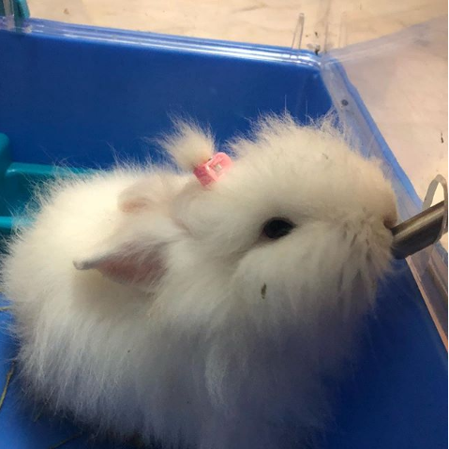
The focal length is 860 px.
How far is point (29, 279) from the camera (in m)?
0.331
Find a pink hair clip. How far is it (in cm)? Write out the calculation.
Pixel: (213, 169)
Edges: (198, 178), (230, 157)
Apparent size = √((230 − 198)² + (178 − 157)²) = 38 px
Physical size ≈ 1.3 cm
Distance from the camera = focal length × physical size ÷ apparent size = 860 × 1.3 ÷ 38 = 29.4 cm
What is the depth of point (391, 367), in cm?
31.2
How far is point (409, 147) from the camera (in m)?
0.386
